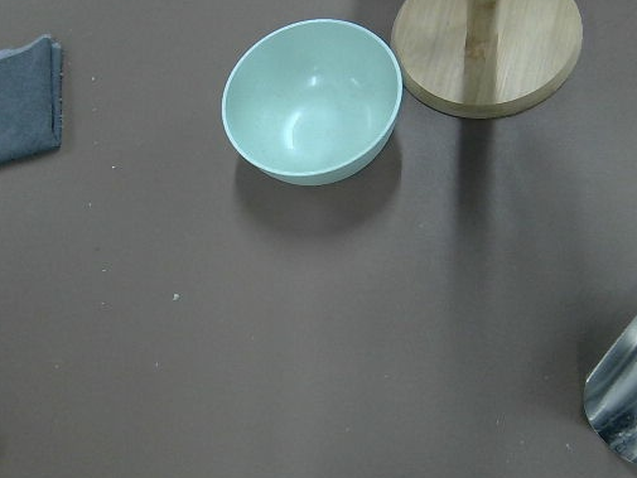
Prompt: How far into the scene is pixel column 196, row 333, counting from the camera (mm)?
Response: 439 mm

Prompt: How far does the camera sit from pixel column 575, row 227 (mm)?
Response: 404 mm

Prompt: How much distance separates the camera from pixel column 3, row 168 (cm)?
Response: 53.8 cm

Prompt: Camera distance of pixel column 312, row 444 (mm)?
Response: 392 mm

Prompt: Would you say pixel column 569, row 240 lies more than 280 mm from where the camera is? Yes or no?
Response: yes

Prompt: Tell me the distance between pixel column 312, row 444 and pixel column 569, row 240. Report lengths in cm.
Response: 22.7 cm

